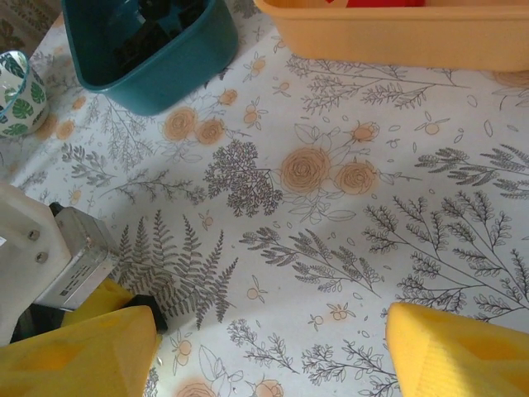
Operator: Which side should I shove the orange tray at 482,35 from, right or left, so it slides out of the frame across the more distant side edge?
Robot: right
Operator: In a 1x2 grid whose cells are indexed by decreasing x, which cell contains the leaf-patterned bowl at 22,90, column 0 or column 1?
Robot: column 1
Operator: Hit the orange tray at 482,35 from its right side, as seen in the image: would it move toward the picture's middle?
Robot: yes
